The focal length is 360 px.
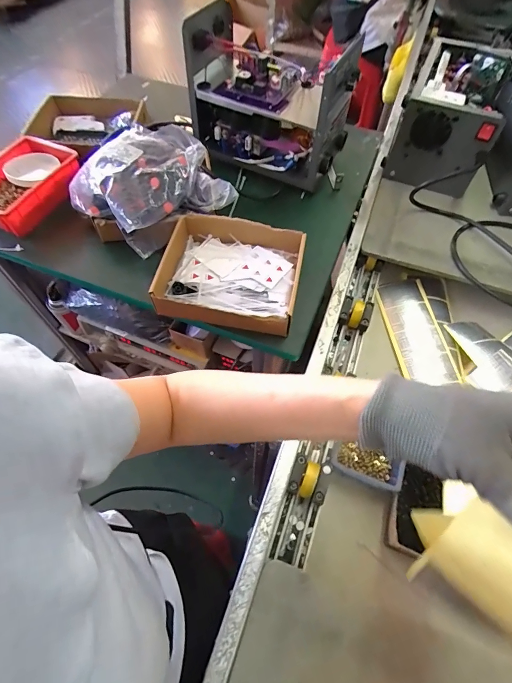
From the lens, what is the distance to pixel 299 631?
1.227ft

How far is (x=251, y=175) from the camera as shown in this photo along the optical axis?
2.496ft

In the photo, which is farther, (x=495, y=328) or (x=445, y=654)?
(x=495, y=328)

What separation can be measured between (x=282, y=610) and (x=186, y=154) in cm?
67.8

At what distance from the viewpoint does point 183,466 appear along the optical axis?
1.208 meters

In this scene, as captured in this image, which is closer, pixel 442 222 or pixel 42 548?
pixel 42 548

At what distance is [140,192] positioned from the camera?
568mm

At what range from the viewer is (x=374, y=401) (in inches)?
8.85

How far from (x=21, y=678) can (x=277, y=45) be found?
2797 mm

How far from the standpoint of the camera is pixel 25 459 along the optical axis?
18.2 cm

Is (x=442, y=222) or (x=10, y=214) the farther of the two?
(x=442, y=222)

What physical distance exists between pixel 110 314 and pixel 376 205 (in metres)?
0.619

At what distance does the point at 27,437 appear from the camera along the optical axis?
0.603 ft

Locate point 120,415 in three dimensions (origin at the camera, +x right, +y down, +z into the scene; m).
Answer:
(-0.103, 0.056, 0.273)

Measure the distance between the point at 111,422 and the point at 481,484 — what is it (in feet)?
0.792

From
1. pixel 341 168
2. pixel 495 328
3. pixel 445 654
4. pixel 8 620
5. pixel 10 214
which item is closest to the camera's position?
pixel 8 620

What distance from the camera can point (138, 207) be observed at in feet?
1.891

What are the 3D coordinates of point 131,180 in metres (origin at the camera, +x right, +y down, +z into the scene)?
(-0.195, -0.252, 0.564)

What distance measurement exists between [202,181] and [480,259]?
0.530 m

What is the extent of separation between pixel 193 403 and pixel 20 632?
189 millimetres

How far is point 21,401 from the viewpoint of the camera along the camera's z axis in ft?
0.611

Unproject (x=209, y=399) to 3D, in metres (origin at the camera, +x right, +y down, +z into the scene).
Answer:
(-0.042, 0.052, 0.325)

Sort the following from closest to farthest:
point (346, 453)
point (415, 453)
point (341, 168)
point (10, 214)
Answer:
point (415, 453), point (346, 453), point (10, 214), point (341, 168)
